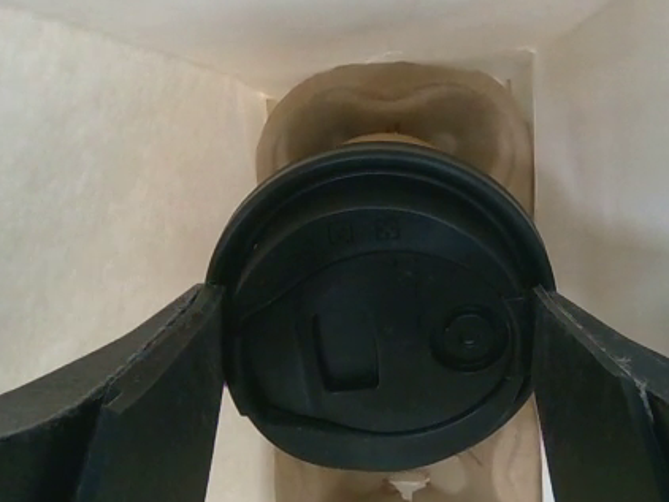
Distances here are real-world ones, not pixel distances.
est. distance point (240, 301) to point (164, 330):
1.0 in.
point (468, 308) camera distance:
5.5 in.
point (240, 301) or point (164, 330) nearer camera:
Point (164, 330).
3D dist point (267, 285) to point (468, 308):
1.8 in.
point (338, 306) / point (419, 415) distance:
1.4 in.
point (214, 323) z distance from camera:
5.3 in.
